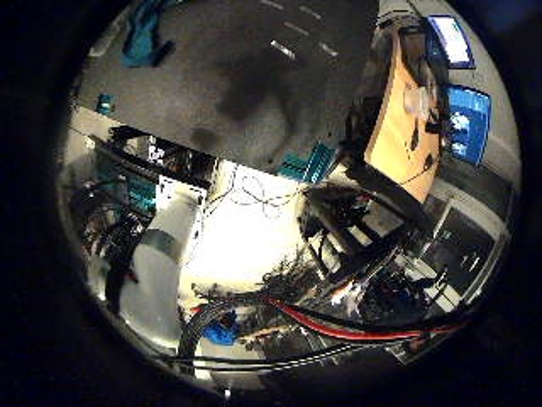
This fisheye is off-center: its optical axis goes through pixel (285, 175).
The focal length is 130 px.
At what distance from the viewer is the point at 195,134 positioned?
170 millimetres

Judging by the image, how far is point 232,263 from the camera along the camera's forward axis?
134.3 cm

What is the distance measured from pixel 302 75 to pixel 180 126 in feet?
0.728

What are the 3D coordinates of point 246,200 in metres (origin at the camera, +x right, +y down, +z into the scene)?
(-0.384, 0.266, 1.119)

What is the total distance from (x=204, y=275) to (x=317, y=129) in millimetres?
2274

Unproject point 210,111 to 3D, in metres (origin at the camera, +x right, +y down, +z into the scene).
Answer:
(-0.120, -0.094, 0.166)

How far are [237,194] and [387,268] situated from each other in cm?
145.2

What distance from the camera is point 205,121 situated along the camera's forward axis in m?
0.169

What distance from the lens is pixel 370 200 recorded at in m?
1.732

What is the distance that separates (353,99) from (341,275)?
62.3cm

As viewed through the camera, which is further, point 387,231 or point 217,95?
point 387,231

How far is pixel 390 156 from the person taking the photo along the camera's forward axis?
0.358 m

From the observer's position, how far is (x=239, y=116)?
0.184 m

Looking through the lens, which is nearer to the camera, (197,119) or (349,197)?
(197,119)

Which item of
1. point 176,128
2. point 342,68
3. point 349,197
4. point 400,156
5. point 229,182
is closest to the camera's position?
point 176,128

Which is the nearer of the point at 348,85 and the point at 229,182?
the point at 348,85

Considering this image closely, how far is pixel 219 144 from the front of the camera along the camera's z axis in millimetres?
188

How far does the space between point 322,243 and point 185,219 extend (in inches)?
43.93

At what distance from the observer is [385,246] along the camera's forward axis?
55.5cm

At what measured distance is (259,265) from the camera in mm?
1496

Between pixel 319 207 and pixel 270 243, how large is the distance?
896mm

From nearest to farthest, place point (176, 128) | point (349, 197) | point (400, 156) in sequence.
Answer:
point (176, 128) → point (400, 156) → point (349, 197)

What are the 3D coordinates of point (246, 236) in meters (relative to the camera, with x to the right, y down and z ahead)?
(-0.461, 0.713, 1.270)
